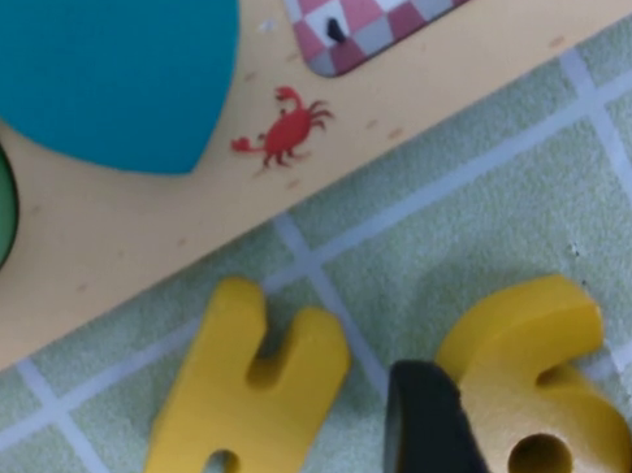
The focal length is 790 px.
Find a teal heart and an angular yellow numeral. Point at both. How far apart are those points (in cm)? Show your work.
Teal heart: at (102, 55), depth ≈ 10.0 cm
Angular yellow numeral: at (251, 407), depth ≈ 11.4 cm
Gap in the image plane ≈ 5.1 cm
Depth gap = 11.4 - 10.0 = 1.4 cm
Total distance = sqrt(gap in the image plane^2 + depth gap^2) = sqrt(5.1^2 + 1.4^2) = 5.3 cm
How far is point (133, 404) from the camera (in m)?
0.126
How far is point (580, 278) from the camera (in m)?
0.120
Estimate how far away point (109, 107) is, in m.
0.102
